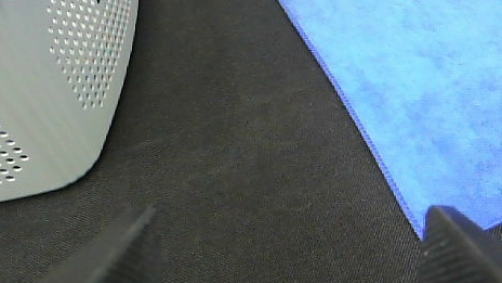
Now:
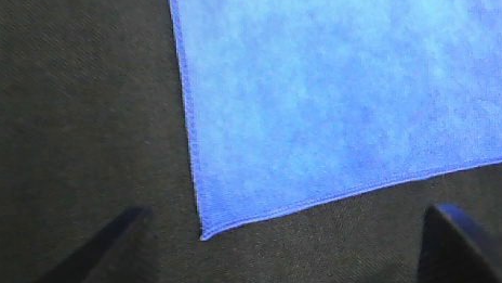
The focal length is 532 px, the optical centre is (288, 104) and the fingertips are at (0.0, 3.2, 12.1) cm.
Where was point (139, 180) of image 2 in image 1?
[367, 226]
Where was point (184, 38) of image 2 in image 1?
[366, 129]
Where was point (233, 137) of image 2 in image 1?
[427, 180]
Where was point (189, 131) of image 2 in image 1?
[391, 185]
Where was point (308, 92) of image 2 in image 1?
[477, 133]
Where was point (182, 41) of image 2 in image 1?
[365, 131]
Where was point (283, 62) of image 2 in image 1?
[447, 120]
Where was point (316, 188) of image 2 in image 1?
out of view
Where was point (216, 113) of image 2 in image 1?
[407, 168]
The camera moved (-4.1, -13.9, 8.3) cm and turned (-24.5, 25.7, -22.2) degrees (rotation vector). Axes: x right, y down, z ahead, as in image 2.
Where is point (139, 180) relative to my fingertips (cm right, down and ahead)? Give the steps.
Same point in image 1: (367, 226)
Lens distortion: small
With the camera's turn undone = (367, 226) rotated by (24.5, -25.7, 22.2) degrees = (117, -30)
Parallax in y = -30 - 180 = -210 px
Pixels from centre = -30 - 104 = -134 px
Depth = (focal length · move down - pixels from centre · move ahead) / parallax = (532 · (-13.9) - (-134) · 8.3) / (-210) = (-7394.8 - (-1112.2)) / (-210) = -6282.6 / (-210) = 29.9 cm
Right of the camera = (x - centre x) · depth / focal length = (139 - 288) · 29.9 / 532 = -8.4 cm
Down from the camera = (y - centre y) · depth / focal length = (180 - 104) · 29.9 / 532 = 4.3 cm
Offset = (right, down, depth) - fingertips = (-8.4, 4.3, 29.9) - (0.0, 3.2, 12.1) = (-8.4, 1.1, 17.8) cm
Would closing now pinch that exact spot? no
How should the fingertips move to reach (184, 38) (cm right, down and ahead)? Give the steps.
Same point in image 1: (366, 129)
Lens distortion: small
With the camera's turn undone = (366, 129) rotated by (24.5, -25.7, 22.2) degrees = (153, -129)
Parallax in y = -129 - 38 = -167 px
Pixels from centre = -129 - 104 = -233 px
Depth = (focal length · move down - pixels from centre · move ahead) / parallax = (532 · (-13.9) - (-233) · 8.3) / (-167) = (-7394.8 - (-1933.9)) / (-167) = -5460.9 / (-167) = 32.7 cm
Right of the camera = (x - centre x) · depth / focal length = (184 - 288) · 32.7 / 532 = -6.4 cm
Down from the camera = (y - centre y) · depth / focal length = (38 - 104) · 32.7 / 532 = -4.1 cm
Offset = (right, down, depth) - fingertips = (-6.4, -4.1, 32.7) - (0.0, 3.2, 12.1) = (-6.4, -7.3, 20.6) cm
Would closing now pinch that exact spot? no
